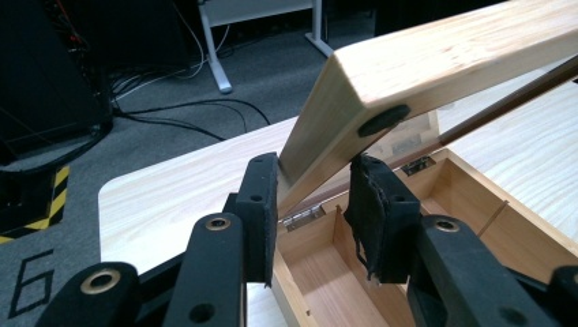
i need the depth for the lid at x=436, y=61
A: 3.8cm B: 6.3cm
B
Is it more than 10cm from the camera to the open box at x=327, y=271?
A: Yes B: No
A
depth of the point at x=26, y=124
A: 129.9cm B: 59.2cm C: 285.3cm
A
